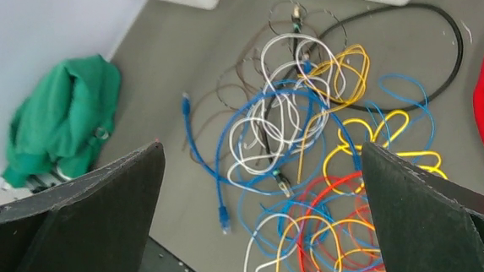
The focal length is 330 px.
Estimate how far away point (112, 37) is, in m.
0.76
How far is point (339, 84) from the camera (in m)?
0.53
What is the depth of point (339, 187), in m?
0.47
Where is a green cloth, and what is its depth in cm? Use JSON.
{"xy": [61, 127], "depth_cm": 60.1}
